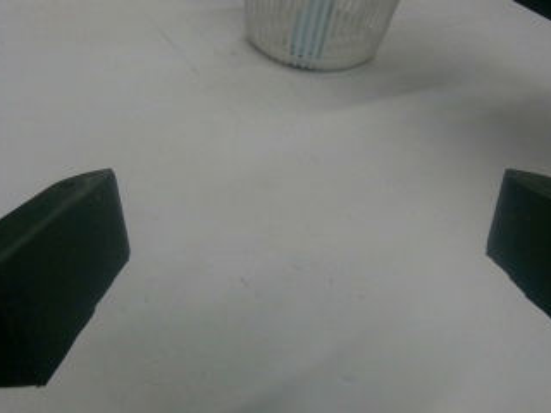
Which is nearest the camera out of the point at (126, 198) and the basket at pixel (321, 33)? the point at (126, 198)
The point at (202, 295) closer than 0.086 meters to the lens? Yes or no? no
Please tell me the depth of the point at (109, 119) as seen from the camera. 0.234 meters
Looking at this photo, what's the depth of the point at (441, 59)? 0.371 meters
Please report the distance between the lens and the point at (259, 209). 0.206 meters
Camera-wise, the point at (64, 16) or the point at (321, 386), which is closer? the point at (321, 386)
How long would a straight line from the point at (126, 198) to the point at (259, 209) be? 0.069 meters
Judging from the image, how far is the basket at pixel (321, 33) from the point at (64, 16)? 0.206 meters
